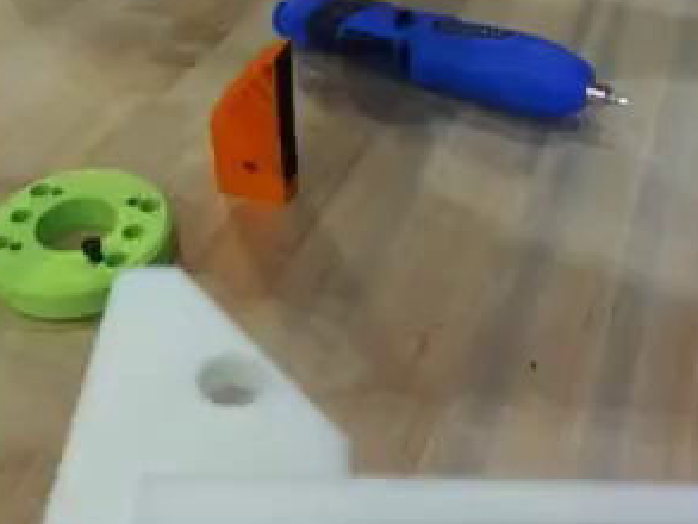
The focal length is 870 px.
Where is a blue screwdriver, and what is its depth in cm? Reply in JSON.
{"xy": [508, 70], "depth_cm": 48.3}
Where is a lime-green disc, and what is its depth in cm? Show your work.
Position in the image: (53, 282)
Edge pixels: (0, 296), (148, 184)
Size in the image = √((148 − 0)² + (296 − 184)²) = 186 px
Real size ≈ 8.5 cm
Distance = focal length × real size / size in the image = 870 × 8.5 / 186 = 39.8 cm
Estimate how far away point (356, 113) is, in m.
0.512
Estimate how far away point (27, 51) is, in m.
0.574
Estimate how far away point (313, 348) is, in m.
0.369
